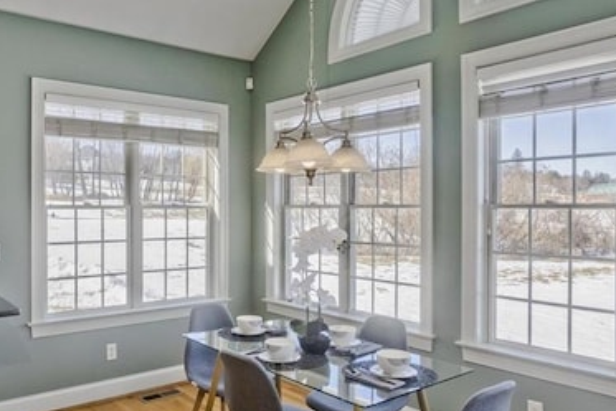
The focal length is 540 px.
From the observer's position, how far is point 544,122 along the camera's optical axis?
3069mm

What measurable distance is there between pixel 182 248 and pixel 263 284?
31.4 inches

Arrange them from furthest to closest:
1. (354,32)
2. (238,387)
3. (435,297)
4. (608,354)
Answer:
1. (354,32)
2. (435,297)
3. (608,354)
4. (238,387)

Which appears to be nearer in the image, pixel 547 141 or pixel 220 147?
pixel 547 141

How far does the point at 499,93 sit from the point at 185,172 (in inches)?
99.7

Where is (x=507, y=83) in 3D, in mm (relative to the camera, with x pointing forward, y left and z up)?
(3145, -1106, 683)

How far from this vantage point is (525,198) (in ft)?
10.3

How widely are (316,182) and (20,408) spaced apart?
2.72 m

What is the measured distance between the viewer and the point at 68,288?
12.6 ft

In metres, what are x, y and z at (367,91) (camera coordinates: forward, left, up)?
(3.82, -0.40, 0.79)

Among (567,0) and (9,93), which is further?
(9,93)

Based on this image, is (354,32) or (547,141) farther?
(354,32)

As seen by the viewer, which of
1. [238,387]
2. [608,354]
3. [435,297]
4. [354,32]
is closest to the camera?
[238,387]

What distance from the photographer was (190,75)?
14.7ft

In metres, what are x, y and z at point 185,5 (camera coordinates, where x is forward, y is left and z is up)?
(4.06, 0.94, 1.53)

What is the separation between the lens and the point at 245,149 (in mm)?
4817

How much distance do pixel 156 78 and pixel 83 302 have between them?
1866 mm

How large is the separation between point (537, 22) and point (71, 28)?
3.08 meters

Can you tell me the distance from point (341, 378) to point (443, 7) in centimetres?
235

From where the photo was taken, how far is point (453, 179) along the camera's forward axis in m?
3.36

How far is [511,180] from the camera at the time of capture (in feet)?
10.5

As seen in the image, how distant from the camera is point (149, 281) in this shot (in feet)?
14.0

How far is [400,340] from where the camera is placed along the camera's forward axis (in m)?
2.94
